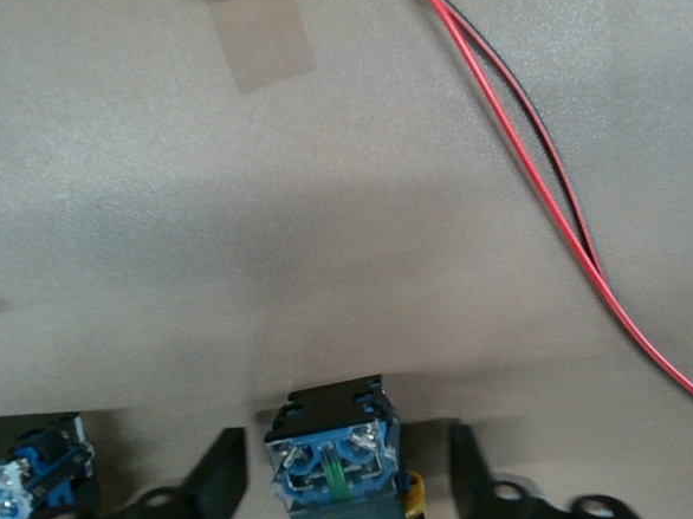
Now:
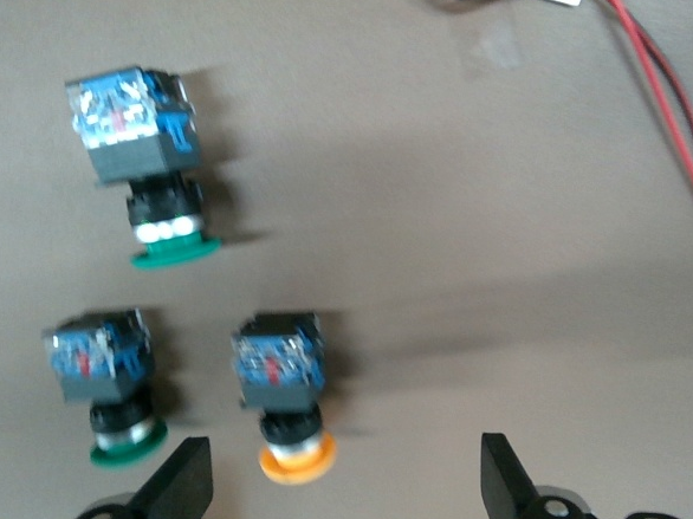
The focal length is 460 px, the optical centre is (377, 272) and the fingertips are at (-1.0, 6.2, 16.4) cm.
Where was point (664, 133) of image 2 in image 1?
[517, 167]
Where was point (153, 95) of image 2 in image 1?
out of view
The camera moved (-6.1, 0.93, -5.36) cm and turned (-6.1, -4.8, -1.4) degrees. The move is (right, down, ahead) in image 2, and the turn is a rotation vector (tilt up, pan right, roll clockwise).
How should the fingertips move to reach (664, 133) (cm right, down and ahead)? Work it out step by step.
Match in image 1: (517, 167)
Lens distortion: small
Without the rotation = (517, 167) rotated by (6.1, 4.8, 1.4) degrees = (569, 114)
Shift in x = 569 − 664 = -95 px
Pixels from centre = 569 − 377 = 192 px
Depth = (focal length × move right − pixels from centre × move ahead) ÷ shift = (460 × (-6.1) − 192 × (-5.36)) ÷ (-95) = (-2806 − (-1029.12)) ÷ (-95) = -1776.88 ÷ (-95) = 18.7 cm
Right of the camera ≈ 11.8 cm
Down from the camera ≈ -5.8 cm
From the fingertips = (right, down, depth) − fingertips = (11.8, -5.8, 18.7) − (-1.0, 6.2, 16.4) = (12.8, -12.0, 2.3) cm
Would closing now pinch that exact spot? no
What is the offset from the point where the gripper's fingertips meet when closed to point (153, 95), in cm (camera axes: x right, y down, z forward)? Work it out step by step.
Match in image 1: out of view, so can't triangulate
Depth by eye ≈ 17.8 cm
Right of the camera = (x − centre x) × depth ÷ focal length = (153 − 377) × 17.8 ÷ 460 = -8.7 cm
Down from the camera = (y − centre y) × depth ÷ focal length = (95 − 272) × 17.8 ÷ 460 = -6.8 cm
From the fingertips = (right, down, depth) − fingertips = (-8.7, -6.8, 17.8) − (-1.0, 6.2, 16.4) = (-7.7, -13.0, 1.4) cm
Would closing now pinch that exact spot? no
